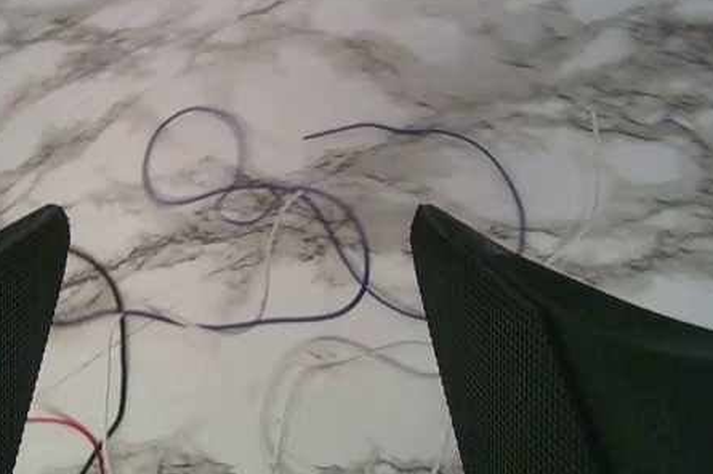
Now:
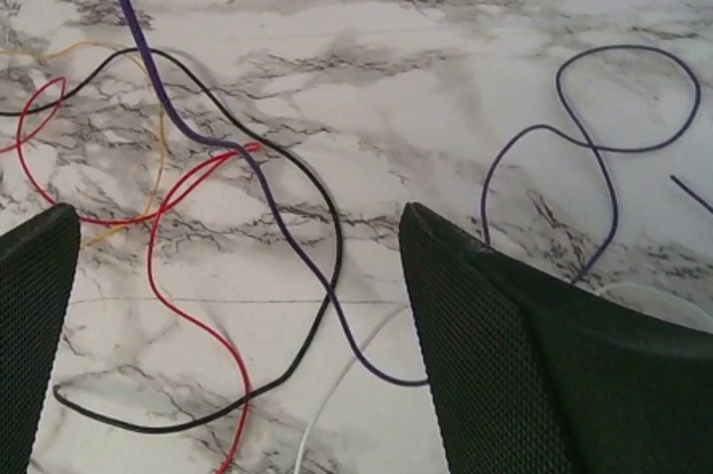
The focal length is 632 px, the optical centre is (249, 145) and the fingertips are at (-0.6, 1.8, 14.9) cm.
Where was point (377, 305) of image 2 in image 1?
[161, 317]
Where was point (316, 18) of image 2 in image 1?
[20, 125]
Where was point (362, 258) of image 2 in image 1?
[135, 288]
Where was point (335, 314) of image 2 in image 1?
[134, 344]
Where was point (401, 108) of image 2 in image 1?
[112, 158]
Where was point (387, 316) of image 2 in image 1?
[173, 321]
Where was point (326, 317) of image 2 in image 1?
[128, 351]
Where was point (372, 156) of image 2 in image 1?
[108, 207]
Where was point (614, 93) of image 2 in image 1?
[249, 68]
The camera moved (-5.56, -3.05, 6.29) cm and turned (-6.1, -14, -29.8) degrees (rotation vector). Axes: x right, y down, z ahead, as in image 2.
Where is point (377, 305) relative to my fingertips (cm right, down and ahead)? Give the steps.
Match in image 1: (161, 317)
Lens distortion: small
With the camera's turn undone = (161, 317) rotated by (6.1, 14, 29.8) degrees = (255, 222)
Disparity in x = 255 - 377 = -122 px
Pixels from centre = 255 - 249 = 6 px
Depth = (focal length * move right - pixels from centre * move ahead) / disparity = (632 * (-5.56) - 6 * 6.29) / (-122) = (-3513.92 - 37.74) / (-122) = -3551.66 / (-122) = 29.1 cm
Right of the camera = (x - centre x) * depth / focal length = (377 - 249) * 29.1 / 632 = 5.9 cm
Down from the camera = (y - centre y) * depth / focal length = (305 - 145) * 29.1 / 632 = 7.4 cm
From the fingertips = (right, down, depth) - fingertips = (5.9, 7.4, 29.1) - (-0.6, 1.8, 14.9) = (6.5, 5.6, 14.2) cm
Between the fingers? no
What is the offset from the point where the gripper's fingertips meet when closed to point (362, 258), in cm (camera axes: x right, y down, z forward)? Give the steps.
Match in image 1: (135, 288)
Lens distortion: small
With the camera's turn undone = (135, 288) rotated by (6.1, 14, 29.8) degrees = (248, 185)
Disparity in x = 248 - 362 = -114 px
Pixels from centre = 248 - 249 = -1 px
Depth = (focal length * move right - pixels from centre * move ahead) / disparity = (632 * (-5.56) - (-1) * 6.29) / (-114) = (-3513.92 - (-6.29)) / (-114) = -3507.63 / (-114) = 30.8 cm
Right of the camera = (x - centre x) * depth / focal length = (362 - 249) * 30.8 / 632 = 5.5 cm
Down from the camera = (y - centre y) * depth / focal length = (258 - 145) * 30.8 / 632 = 5.5 cm
From the fingertips = (right, down, depth) - fingertips = (5.5, 5.5, 30.8) - (-0.6, 1.8, 14.9) = (6.1, 3.7, 15.9) cm
Between the fingers? no
